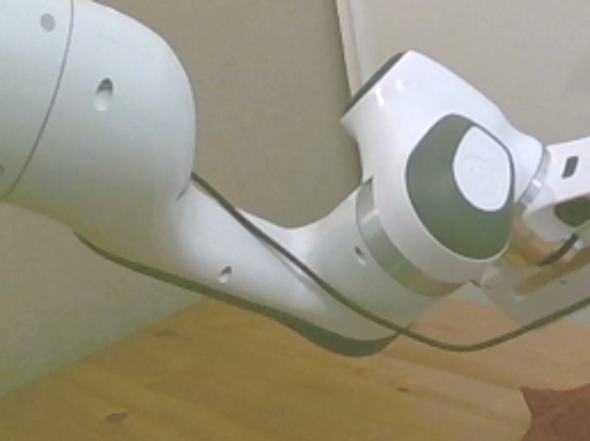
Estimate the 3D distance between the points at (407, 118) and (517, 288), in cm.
20.6
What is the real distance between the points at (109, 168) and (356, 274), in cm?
19.0
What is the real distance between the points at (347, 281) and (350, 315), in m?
0.03
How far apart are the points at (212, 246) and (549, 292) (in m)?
0.28
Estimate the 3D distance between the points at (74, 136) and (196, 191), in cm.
15.1
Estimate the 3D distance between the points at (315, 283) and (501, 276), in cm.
17.8
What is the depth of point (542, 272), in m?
0.70
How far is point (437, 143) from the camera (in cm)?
57.4
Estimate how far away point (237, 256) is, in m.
0.58
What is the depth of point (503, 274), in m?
0.72
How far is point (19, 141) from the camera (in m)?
0.43
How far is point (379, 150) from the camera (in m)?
0.58
